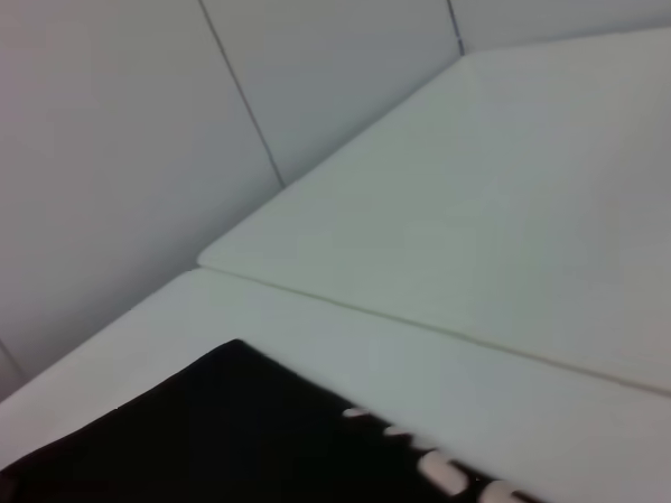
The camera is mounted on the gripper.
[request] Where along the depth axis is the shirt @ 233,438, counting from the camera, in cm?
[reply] 48.8 centimetres.
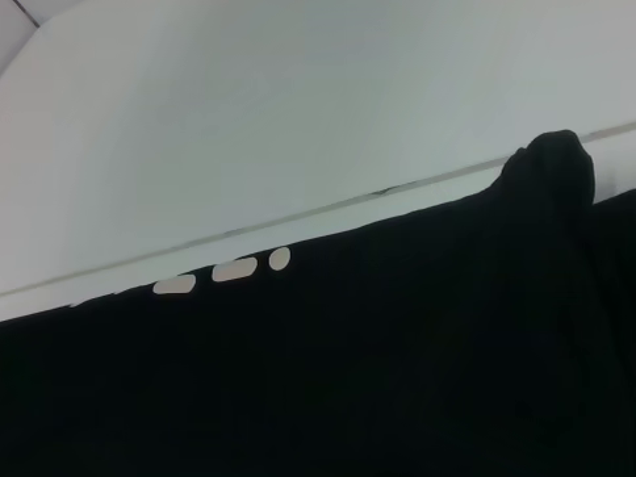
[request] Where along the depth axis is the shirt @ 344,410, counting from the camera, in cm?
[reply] 34.4 centimetres.
